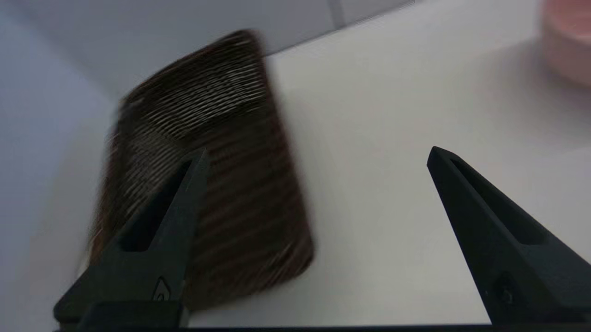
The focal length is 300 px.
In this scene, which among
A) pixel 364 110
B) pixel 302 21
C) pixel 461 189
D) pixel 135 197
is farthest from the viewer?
pixel 302 21

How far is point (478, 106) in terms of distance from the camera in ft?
1.068

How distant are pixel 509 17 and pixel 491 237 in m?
0.424

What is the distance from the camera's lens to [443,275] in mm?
251

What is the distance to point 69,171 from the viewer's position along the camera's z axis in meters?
0.426

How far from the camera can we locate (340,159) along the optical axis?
34.8cm

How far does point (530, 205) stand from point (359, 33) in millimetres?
335

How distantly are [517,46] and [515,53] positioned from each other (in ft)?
0.036

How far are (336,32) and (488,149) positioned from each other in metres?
0.304

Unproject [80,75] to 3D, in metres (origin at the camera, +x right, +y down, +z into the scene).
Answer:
(-0.365, -0.157, 0.491)

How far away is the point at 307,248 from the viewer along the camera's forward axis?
26.2cm

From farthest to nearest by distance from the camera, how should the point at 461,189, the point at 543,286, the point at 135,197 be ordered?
the point at 135,197, the point at 461,189, the point at 543,286

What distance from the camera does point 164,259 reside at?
0.078 metres

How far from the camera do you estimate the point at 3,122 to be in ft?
1.201

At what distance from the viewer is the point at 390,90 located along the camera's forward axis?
37.9 centimetres

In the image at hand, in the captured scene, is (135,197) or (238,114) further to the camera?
(238,114)

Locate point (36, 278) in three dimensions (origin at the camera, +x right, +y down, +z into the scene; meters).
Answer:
(-0.313, 0.129, 0.351)

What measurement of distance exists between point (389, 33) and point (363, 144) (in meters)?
0.202

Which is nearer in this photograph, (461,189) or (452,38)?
(461,189)

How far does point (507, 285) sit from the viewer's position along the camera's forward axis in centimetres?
7.6

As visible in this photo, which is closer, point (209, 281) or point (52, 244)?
point (209, 281)

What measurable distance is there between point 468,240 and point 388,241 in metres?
0.195

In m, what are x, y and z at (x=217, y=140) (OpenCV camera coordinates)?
(-0.118, -0.042, 0.425)
